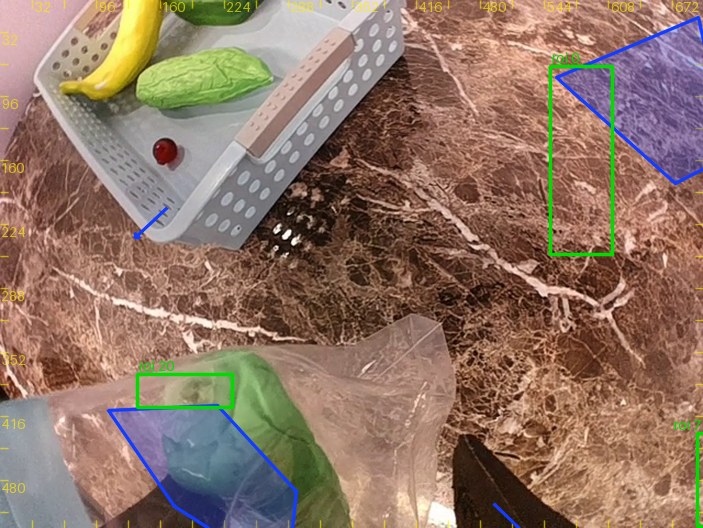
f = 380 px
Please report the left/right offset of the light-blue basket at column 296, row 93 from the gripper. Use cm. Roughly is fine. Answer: 2 left
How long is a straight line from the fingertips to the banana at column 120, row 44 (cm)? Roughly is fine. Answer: 34
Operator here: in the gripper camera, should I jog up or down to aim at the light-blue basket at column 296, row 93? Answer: up
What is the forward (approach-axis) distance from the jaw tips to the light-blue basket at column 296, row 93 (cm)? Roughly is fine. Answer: 12
